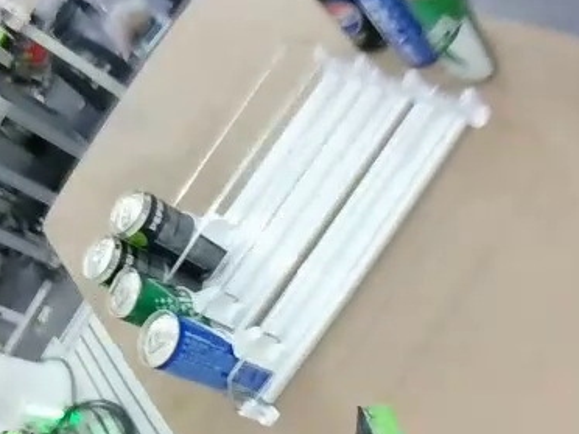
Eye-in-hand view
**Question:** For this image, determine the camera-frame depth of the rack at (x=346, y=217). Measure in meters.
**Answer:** ~0.576 meters

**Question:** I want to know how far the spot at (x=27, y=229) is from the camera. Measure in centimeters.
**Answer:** ~287.2 centimeters

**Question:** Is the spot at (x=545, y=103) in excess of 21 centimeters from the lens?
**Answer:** yes

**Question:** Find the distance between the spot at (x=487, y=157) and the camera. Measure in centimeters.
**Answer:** ~51.4 centimeters

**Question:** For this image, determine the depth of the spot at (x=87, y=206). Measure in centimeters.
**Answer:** ~94.7 centimeters

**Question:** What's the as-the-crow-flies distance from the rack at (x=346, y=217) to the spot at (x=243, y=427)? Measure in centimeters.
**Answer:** ~23.7 centimeters

